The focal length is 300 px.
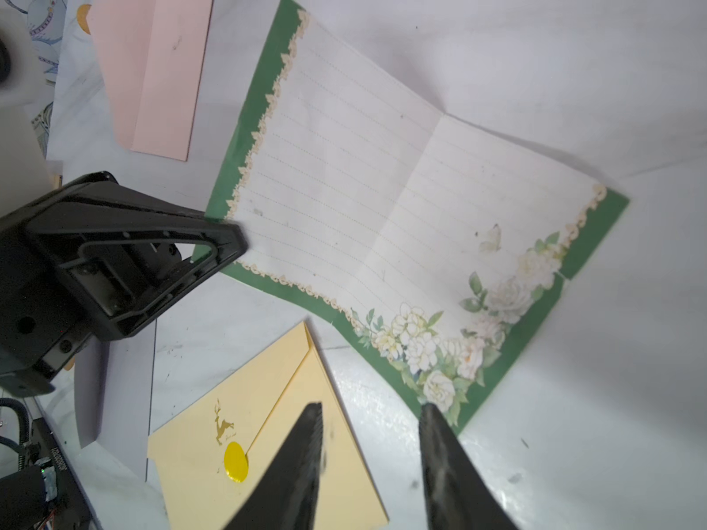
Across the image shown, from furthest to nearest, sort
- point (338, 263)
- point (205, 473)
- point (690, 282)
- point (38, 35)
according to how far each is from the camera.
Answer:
point (38, 35) → point (205, 473) → point (338, 263) → point (690, 282)

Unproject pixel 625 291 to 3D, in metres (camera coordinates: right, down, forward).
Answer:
(0.103, 0.009, 0.107)

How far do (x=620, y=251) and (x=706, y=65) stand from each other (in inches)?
2.57

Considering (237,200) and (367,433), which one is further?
(367,433)

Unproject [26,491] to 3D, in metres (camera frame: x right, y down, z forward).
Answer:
(-0.384, 0.249, 0.381)

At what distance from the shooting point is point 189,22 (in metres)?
0.274

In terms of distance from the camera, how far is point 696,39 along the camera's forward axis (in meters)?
0.096

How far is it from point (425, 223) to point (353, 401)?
0.334ft

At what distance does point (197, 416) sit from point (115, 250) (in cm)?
17.1

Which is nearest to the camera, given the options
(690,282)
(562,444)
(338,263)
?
(690,282)

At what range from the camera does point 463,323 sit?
13.9 centimetres

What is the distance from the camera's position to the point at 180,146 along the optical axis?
276 millimetres

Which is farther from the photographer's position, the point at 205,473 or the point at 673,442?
the point at 205,473

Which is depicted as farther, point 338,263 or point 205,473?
point 205,473

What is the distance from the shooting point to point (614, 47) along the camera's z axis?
0.109 meters

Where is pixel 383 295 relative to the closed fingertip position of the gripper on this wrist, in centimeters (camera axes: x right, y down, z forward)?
(1.1, -3.2, 6.5)

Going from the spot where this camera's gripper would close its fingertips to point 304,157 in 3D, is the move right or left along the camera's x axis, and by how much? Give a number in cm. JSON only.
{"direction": "left", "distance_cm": 2.9}

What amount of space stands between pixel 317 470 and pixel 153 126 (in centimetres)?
34.2

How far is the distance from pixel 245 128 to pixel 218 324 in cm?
15.9

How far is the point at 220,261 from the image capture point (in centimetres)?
15.1

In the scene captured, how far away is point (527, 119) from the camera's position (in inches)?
4.91

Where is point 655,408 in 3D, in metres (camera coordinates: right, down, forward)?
(0.108, 0.048, 0.102)

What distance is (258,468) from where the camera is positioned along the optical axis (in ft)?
0.699

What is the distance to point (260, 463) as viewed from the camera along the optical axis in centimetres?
21.2

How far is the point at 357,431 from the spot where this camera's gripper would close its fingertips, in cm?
8.4

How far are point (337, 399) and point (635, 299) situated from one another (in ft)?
0.489

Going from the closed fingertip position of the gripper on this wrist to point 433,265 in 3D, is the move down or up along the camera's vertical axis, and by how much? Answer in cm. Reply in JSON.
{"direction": "up", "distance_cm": 4.7}
